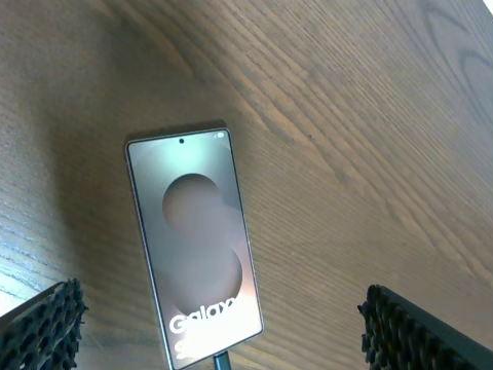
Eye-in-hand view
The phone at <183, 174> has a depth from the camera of 0.230 meters.
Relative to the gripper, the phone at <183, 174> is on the left.
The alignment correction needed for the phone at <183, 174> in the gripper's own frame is 0.032 meters left and 0.022 meters down.
